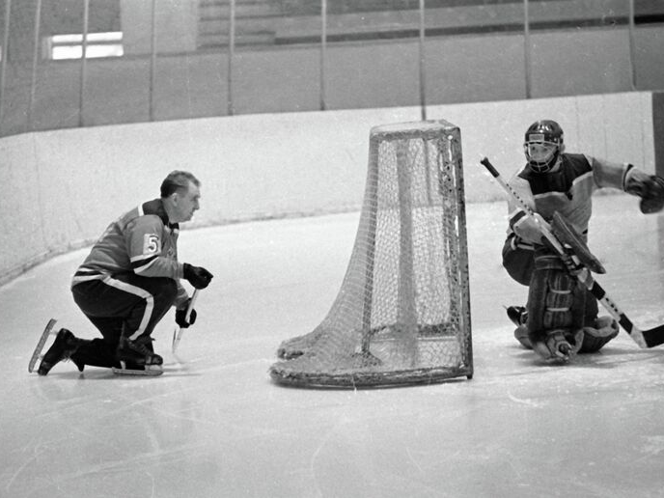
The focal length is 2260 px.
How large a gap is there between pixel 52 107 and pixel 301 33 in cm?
358

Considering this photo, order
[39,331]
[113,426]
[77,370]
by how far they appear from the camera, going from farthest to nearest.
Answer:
[39,331] → [77,370] → [113,426]

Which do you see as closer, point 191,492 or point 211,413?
point 191,492

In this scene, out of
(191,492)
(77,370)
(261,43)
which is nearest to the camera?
(191,492)

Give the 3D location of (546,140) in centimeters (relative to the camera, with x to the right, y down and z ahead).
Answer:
(81, -41, 857)

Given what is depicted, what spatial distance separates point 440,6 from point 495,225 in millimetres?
3793

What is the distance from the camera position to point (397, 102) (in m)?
20.4

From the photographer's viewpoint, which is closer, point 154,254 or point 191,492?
point 191,492

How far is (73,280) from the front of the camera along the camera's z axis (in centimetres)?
900

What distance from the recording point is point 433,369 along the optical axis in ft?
26.3

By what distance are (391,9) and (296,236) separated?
169 inches

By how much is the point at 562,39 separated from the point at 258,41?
2801 mm

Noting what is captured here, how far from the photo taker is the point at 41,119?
1675cm

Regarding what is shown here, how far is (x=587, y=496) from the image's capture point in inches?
216

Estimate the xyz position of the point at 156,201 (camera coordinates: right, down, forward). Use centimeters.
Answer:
(-69, -19, 893)

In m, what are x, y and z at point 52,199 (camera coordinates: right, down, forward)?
(-1.96, -0.35, 15.88)

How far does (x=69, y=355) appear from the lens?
9.06 metres

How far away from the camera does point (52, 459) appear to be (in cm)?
668

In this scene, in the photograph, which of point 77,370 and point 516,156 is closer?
point 77,370

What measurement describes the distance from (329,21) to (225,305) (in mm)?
8784

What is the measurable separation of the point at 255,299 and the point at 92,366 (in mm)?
2973

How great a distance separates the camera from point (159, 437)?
278 inches

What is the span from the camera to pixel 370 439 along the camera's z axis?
671cm
